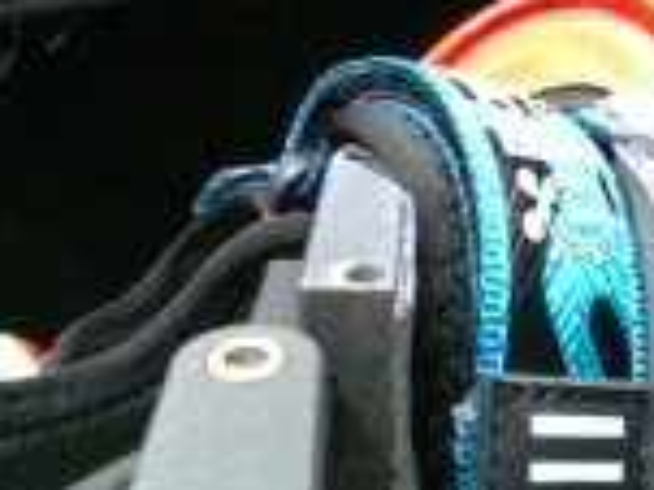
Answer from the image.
### How far from pixel (x=448, y=253) is pixel (x=15, y=258)?
Options: 1797 millimetres | 1242 millimetres
1242 millimetres

### More than 70 millimetres between the camera and pixel (x=448, y=253)?
Options: Yes | No
Yes

### Which one's further back, pixel (x=15, y=258) or pixel (x=175, y=418)?
Options: pixel (x=175, y=418) | pixel (x=15, y=258)
pixel (x=15, y=258)

### What depth would a depth sensor at the camera report for pixel (x=171, y=32)?
Options: 1233 millimetres | 2425 millimetres
1233 millimetres

### Where along the depth axis is pixel (x=591, y=414), counting from the camera?
Options: 87 millimetres | 49 millimetres
87 millimetres

### Find the depth of pixel (x=396, y=227).
Options: 88 millimetres | 57 millimetres | 137 millimetres | 212 millimetres
88 millimetres

### How far off is pixel (x=179, y=2) from whoever took this picture?
Options: 5997 millimetres | 1221 millimetres | 2076 millimetres | 3528 millimetres
1221 millimetres

